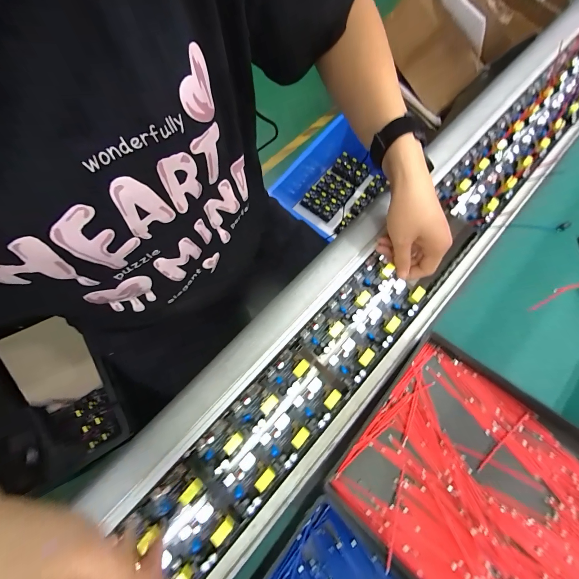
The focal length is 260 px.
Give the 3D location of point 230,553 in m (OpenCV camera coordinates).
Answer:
(-0.056, 0.252, 0.251)

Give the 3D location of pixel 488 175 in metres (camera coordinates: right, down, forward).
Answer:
(0.299, -0.171, 0.395)

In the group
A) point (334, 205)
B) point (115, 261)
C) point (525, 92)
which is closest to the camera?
point (115, 261)

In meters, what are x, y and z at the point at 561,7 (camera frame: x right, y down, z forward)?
(1.115, -1.158, 1.079)

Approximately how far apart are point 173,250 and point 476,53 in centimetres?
132.1

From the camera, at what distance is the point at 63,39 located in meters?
0.144

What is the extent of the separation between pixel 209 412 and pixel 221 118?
0.289m

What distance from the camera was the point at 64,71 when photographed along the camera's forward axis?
0.495ft

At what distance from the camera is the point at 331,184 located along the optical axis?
3.718 ft

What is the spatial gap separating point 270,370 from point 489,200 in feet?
1.271

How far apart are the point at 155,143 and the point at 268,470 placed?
30.9 cm

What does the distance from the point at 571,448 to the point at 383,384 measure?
17.0cm

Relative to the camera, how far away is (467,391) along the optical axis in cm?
27.7

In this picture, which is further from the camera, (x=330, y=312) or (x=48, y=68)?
(x=330, y=312)

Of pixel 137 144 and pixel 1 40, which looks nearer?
pixel 1 40

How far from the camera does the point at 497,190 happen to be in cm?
38.5

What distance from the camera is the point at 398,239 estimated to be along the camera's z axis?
0.302 m

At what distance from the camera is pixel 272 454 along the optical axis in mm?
275

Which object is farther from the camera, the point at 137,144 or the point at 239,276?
the point at 239,276

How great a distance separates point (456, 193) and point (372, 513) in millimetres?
403

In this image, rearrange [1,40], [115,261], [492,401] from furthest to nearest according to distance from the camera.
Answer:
[492,401] → [115,261] → [1,40]

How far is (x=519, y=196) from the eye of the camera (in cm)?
37.7

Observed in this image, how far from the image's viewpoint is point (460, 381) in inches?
11.06
